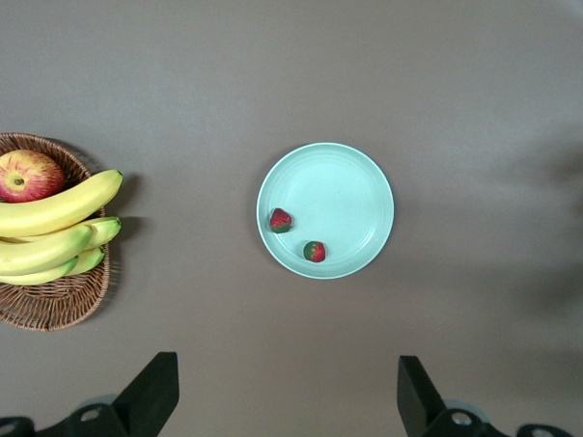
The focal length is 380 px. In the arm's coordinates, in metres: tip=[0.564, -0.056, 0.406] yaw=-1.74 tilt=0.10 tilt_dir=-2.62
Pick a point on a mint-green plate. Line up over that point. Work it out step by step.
Mint-green plate: pixel (335, 193)
Spot straight below the gripper: (287, 233)
Error right in the picture ~ 0.072 m
Error up in the picture ~ 0.057 m
Picture right, in the arm's axes = (cos(yaw), sin(yaw)) = (cos(-1.74), sin(-1.74)) = (-0.168, -0.986)
Picture up, in the arm's axes = (-sin(yaw), cos(yaw)) = (0.986, -0.168)
Move = error right * picture right + error up * picture up = 0.072 * (-0.168, -0.986) + 0.057 * (0.986, -0.168) = (0.044, -0.081) m
Goal = tip + move = (0.564, -0.056) + (0.044, -0.081) = (0.608, -0.137) m
Length of the move = sqrt(0.044**2 + (-0.081)**2) = 0.092 m
Lined up already (within 0.02 m)? 0.092 >= 0.02, so no
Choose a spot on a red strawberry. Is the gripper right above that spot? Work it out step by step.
Red strawberry: pixel (282, 219)
Spot straight below the gripper: (287, 233)
Error right in the picture ~ -0.007 m
Error up in the picture ~ 0.023 m
Picture right, in the arm's axes = (cos(yaw), sin(yaw)) = (cos(-1.74), sin(-1.74)) = (-0.168, -0.986)
Picture up, in the arm's axes = (-sin(yaw), cos(yaw)) = (0.986, -0.168)
Move = error right * picture right + error up * picture up = -0.007 * (-0.168, -0.986) + 0.023 * (0.986, -0.168) = (0.024, 0.003) m
Goal = tip + move = (0.564, -0.056) + (0.024, 0.003) = (0.588, -0.053) m
Length of the move = sqrt(0.024**2 + 0.003**2) = 0.024 m
Lined up (within 0.02 m)? 0.024 >= 0.02, so no
